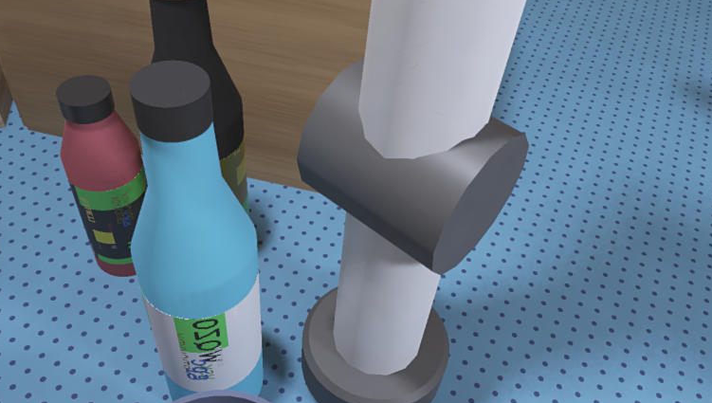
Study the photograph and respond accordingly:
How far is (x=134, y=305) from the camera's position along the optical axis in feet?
1.437

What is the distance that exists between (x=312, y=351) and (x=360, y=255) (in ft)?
0.343

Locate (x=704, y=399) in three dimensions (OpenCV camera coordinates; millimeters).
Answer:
(234, 133, 426)

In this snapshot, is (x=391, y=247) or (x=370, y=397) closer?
(x=391, y=247)

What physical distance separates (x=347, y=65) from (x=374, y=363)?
7.86 inches

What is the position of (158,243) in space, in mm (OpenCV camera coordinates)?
(-87, 18, 277)

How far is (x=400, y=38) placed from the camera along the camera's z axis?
22.2 centimetres

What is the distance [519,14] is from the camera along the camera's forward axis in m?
0.224

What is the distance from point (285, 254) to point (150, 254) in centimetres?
20.3

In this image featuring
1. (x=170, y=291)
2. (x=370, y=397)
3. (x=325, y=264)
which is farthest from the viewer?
(x=325, y=264)

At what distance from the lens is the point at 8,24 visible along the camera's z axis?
0.473m

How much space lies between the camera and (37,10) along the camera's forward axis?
45.9 centimetres

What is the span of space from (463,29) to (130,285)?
1.082 ft

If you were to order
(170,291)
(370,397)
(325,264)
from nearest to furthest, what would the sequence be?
(170,291) → (370,397) → (325,264)

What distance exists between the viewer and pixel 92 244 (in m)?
0.436

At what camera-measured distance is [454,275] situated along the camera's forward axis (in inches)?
18.93

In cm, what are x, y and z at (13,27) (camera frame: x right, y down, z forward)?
(-25.8, -13.2, 47.4)

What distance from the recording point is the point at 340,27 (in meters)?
0.415

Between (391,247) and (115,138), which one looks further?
(115,138)

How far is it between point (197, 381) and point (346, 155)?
0.166 meters

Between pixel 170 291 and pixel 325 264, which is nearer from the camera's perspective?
pixel 170 291

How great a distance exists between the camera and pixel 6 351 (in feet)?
1.332

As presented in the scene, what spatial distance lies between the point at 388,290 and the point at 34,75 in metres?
0.363
